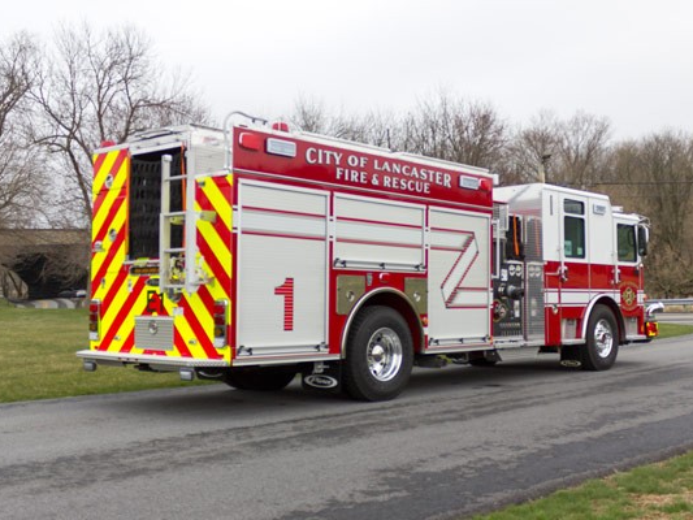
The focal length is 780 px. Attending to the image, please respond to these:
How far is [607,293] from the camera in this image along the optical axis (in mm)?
13027

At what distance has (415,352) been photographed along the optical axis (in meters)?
9.91

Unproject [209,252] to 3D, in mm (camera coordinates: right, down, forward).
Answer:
(-1400, -73, 7996)

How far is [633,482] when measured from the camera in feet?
17.2

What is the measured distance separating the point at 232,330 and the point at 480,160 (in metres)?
31.3

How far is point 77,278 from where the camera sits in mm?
38379

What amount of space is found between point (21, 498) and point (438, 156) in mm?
33711

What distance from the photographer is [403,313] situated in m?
9.72

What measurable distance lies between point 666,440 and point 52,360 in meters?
10.1

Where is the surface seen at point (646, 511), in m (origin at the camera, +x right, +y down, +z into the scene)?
(1.79, 1.50, 4.59)

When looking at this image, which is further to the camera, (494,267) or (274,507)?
(494,267)

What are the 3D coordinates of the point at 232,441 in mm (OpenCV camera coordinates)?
(-1022, 1621, 6960)

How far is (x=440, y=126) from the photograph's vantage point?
125ft

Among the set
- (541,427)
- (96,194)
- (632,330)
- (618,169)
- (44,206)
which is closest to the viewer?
(541,427)

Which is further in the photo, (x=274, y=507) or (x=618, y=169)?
(x=618, y=169)

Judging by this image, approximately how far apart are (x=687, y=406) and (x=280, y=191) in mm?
5240

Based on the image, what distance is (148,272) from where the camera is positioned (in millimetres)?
8563

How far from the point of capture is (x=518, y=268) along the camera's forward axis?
1144 centimetres

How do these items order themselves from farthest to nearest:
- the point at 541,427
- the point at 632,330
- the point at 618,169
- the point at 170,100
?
1. the point at 618,169
2. the point at 170,100
3. the point at 632,330
4. the point at 541,427

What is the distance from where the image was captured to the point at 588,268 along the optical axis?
12662 mm

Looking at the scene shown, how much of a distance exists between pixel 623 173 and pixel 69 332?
3985 cm

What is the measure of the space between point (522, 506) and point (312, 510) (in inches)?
51.2

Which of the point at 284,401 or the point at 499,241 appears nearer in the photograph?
the point at 284,401
